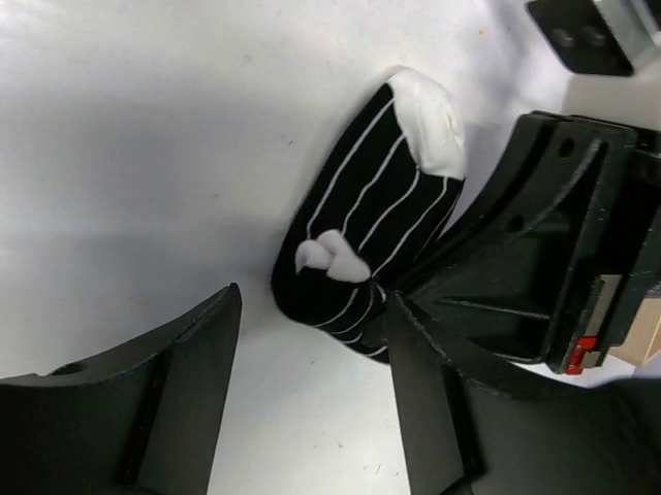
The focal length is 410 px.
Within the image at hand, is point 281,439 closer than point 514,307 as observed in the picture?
No

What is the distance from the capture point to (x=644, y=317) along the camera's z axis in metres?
0.40

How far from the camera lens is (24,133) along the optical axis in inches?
4.27

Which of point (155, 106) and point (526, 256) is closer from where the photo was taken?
point (155, 106)

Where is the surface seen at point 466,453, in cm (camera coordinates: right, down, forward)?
(2.2, 3.2, 6.3)

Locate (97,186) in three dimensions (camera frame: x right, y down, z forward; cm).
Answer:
(-7.1, -2.0, 12.3)

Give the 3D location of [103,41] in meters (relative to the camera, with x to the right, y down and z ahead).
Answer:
(-0.063, -0.058, 0.112)

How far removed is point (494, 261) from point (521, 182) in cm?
3.5

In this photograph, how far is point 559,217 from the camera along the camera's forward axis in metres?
0.15

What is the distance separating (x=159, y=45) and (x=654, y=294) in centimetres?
21.0

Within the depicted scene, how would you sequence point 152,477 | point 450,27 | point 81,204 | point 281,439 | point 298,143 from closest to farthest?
point 152,477 < point 81,204 < point 298,143 < point 450,27 < point 281,439

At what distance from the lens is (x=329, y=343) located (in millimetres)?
204

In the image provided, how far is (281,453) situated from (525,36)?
25.7cm

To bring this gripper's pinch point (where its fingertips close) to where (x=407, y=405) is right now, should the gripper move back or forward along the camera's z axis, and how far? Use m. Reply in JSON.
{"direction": "back", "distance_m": 0.042}

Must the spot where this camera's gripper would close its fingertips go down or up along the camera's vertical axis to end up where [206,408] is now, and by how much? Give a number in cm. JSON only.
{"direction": "down", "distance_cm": 2.5}

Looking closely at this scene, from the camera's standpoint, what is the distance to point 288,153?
0.16 metres

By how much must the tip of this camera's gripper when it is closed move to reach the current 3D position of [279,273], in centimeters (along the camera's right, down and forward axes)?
(-1.5, -0.8, 1.8)

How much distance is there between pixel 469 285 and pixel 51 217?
0.15 m

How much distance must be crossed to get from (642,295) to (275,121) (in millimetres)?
156

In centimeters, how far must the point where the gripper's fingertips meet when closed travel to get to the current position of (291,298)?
2.0

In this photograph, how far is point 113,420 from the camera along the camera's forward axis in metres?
0.06

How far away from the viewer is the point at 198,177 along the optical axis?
5.50 inches

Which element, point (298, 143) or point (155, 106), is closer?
point (155, 106)

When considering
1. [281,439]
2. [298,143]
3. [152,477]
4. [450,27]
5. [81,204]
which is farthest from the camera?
[281,439]

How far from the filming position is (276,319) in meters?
0.18

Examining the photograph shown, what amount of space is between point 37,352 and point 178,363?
2.87 inches

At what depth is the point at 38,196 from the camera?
4.52 inches
